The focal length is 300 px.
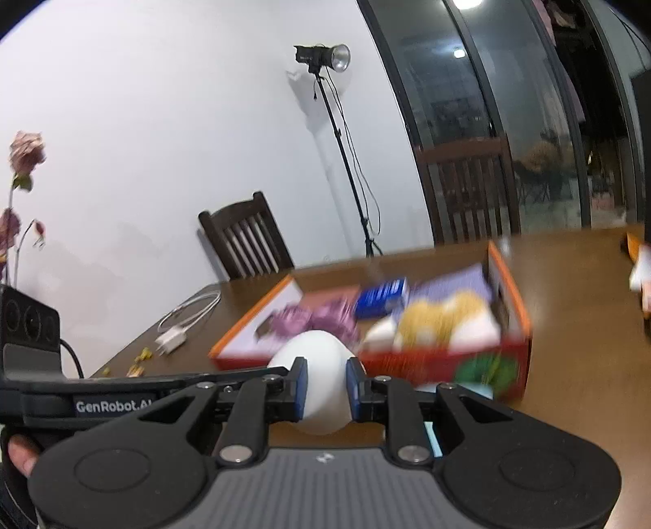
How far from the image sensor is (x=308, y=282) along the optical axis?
502mm

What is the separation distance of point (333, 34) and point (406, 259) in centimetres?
193.9

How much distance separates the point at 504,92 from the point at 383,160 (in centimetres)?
101.3

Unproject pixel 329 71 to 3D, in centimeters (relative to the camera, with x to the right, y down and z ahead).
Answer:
(1.2, -139.7, 152.0)

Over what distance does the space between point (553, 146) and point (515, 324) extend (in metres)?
2.09

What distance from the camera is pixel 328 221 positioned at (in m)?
1.90

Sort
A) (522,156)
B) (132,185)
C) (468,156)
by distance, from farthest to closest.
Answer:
(522,156)
(468,156)
(132,185)

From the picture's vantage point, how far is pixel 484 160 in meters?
1.05

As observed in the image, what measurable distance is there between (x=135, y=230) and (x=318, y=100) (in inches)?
60.20

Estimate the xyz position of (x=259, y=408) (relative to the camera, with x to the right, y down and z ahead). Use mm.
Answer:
(-19, 32, 79)

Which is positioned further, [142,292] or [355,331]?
[142,292]

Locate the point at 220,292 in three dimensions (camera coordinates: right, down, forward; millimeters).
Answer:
(-305, -4, 825)

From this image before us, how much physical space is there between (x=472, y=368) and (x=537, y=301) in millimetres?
212

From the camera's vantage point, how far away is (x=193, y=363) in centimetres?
47.8

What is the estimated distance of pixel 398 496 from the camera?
42 mm

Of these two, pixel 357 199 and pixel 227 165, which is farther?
pixel 357 199

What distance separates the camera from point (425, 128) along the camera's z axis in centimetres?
168.7

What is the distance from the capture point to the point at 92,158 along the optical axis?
0.58 m

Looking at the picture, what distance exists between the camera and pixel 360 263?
461 millimetres

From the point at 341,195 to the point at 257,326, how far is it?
1736mm

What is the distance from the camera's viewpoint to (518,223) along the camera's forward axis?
1.03m

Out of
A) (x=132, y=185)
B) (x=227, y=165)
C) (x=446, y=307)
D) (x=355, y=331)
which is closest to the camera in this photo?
(x=446, y=307)

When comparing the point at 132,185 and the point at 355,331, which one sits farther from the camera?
the point at 132,185
